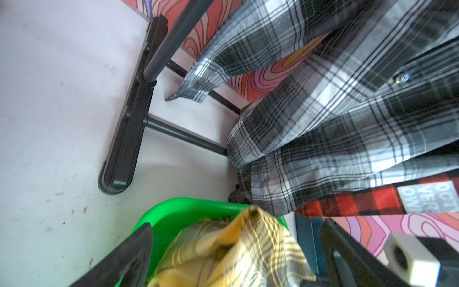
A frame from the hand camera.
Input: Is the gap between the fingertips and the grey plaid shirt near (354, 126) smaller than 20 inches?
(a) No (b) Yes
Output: b
